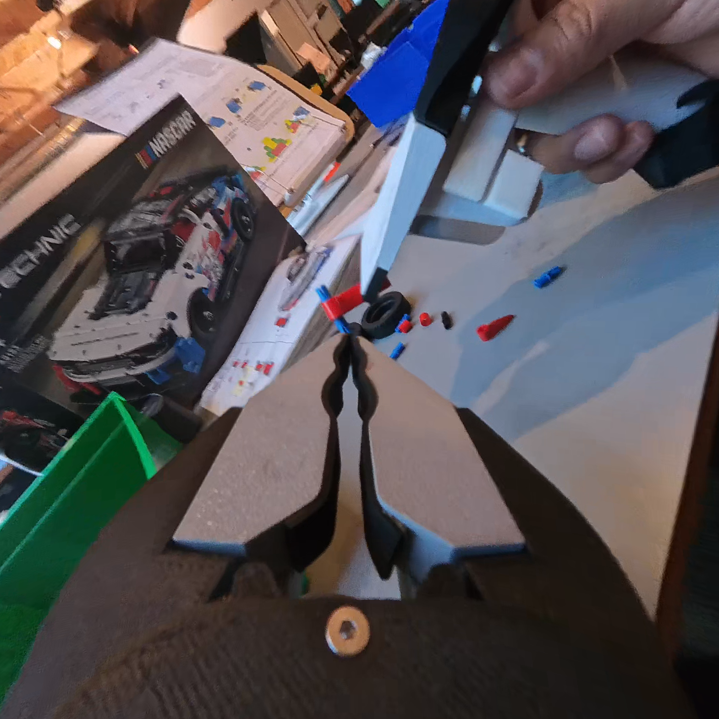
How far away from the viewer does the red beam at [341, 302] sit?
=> Approx. 158 mm.
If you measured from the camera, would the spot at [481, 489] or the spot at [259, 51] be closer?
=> The spot at [481, 489].
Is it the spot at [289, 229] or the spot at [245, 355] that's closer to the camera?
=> The spot at [245, 355].
